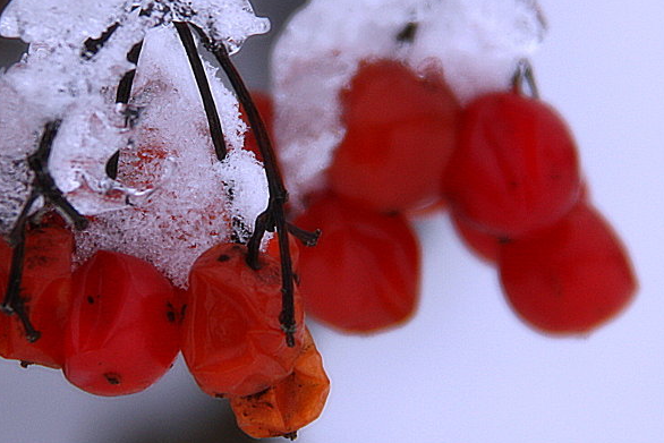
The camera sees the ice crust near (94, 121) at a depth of 7 cm.
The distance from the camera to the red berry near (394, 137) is 8 cm.
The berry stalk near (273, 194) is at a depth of 7 cm.
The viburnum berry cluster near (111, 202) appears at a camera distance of 7 cm.
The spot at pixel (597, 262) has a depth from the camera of 9 cm.
